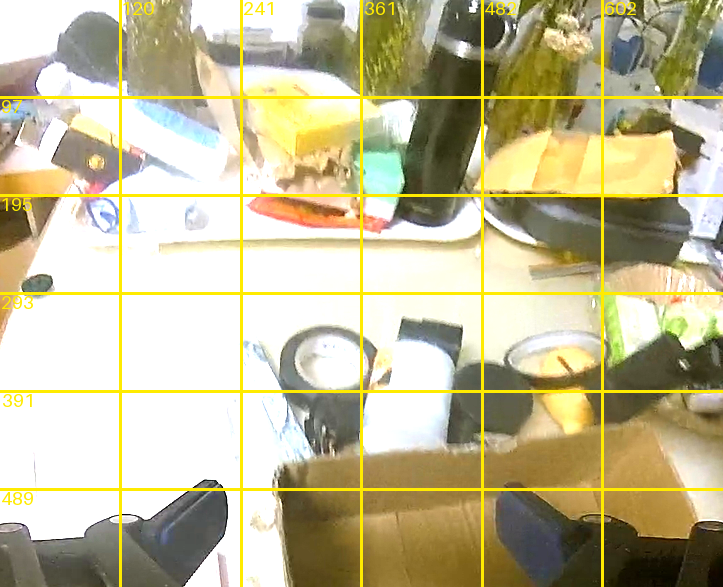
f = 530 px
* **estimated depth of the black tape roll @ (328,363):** 38.3 cm.
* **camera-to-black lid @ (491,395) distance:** 33.3 cm.
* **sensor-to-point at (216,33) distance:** 92.7 cm.
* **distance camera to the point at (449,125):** 47.6 cm.
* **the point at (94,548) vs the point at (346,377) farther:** The point at (346,377).
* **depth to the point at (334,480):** 25.1 cm.
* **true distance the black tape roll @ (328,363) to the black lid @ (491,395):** 12.1 cm.
